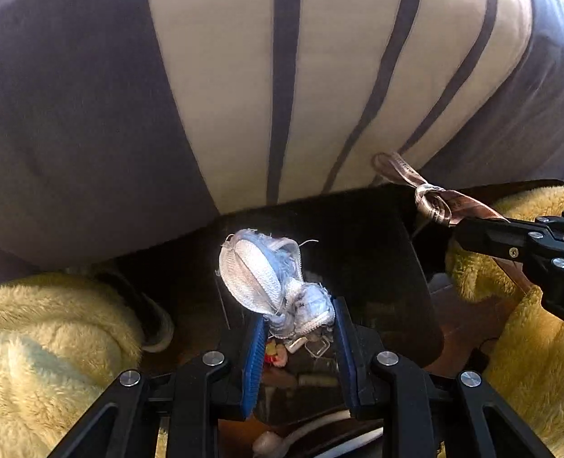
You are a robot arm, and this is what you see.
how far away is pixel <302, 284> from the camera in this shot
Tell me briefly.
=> Approximately 11.3 centimeters.
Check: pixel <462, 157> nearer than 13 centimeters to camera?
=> No.
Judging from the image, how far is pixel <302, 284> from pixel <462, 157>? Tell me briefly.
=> Around 21.1 centimeters.
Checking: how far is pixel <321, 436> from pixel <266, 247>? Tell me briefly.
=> Estimated: 32.6 centimeters.
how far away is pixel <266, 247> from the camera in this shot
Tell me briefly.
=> It's 11.4 centimeters away.
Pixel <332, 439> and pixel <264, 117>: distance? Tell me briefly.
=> Straight line: 30.0 centimeters.
